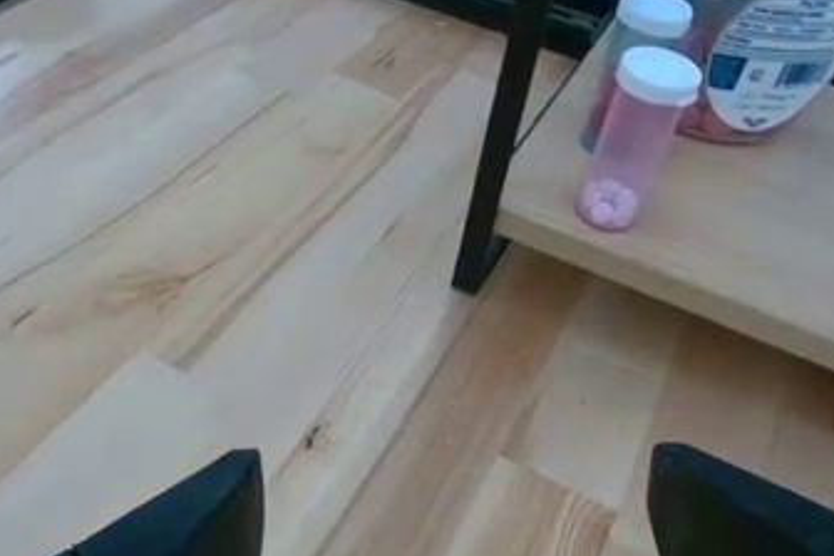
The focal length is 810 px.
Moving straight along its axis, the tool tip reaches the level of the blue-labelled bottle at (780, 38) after 23.9 centimeters.
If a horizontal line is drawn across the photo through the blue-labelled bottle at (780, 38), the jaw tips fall below it.
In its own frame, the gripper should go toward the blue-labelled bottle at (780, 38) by 14.5 centimeters right and 6.1 centimeters up.
